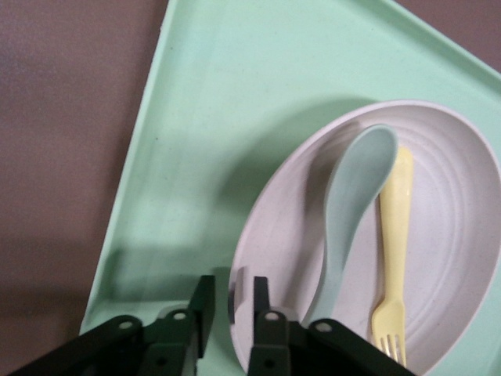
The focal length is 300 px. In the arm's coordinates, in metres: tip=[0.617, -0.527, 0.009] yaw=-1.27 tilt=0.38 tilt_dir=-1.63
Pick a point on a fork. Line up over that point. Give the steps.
Fork: at (388, 316)
Where the gripper would land: (233, 306)
Gap right in the image ≈ 0.111 m
Gap up in the image ≈ -0.038 m
Image right, in the arm's axes = (cos(yaw), sin(yaw)) = (cos(-1.27), sin(-1.27)) = (0.296, -0.955)
Image up, in the arm's axes = (-sin(yaw), cos(yaw)) = (0.955, 0.296)
Move = gap right × image right + gap up × image up = 0.111 × (0.296, -0.955) + (-0.038) × (0.955, 0.296) = (-0.003, -0.117) m
Goal = tip + move = (0.617, -0.527) + (-0.003, -0.117) = (0.614, -0.644) m
Distance to move = √((-0.003)² + (-0.117)²) = 0.117 m
Already lined up (within 0.02 m)? 0.117 ≥ 0.02, so no
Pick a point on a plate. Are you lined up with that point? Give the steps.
Plate: at (455, 234)
Where the gripper would land: (233, 306)
Gap right in the image ≈ 0.171 m
Gap up in the image ≈ 0.014 m
Image right, in the arm's axes = (cos(yaw), sin(yaw)) = (cos(-1.27), sin(-1.27)) = (0.296, -0.955)
Image up, in the arm's axes = (-sin(yaw), cos(yaw)) = (0.955, 0.296)
Move = gap right × image right + gap up × image up = 0.171 × (0.296, -0.955) + 0.014 × (0.955, 0.296) = (0.064, -0.159) m
Goal = tip + move = (0.617, -0.527) + (0.064, -0.159) = (0.681, -0.686) m
Distance to move = √(0.064² + (-0.159)²) = 0.171 m
Lined up (within 0.02 m)? 0.171 ≥ 0.02, so no
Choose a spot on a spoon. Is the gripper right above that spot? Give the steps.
Spoon: at (361, 172)
Where the gripper would land: (233, 306)
Gap right in the image ≈ 0.076 m
Gap up in the image ≈ 0.067 m
Image right, in the arm's axes = (cos(yaw), sin(yaw)) = (cos(-1.27), sin(-1.27)) = (0.296, -0.955)
Image up, in the arm's axes = (-sin(yaw), cos(yaw)) = (0.955, 0.296)
Move = gap right × image right + gap up × image up = 0.076 × (0.296, -0.955) + 0.067 × (0.955, 0.296) = (0.086, -0.053) m
Goal = tip + move = (0.617, -0.527) + (0.086, -0.053) = (0.703, -0.580) m
Distance to move = √(0.086² + (-0.053)²) = 0.101 m
Lined up (within 0.02 m)? 0.101 ≥ 0.02, so no
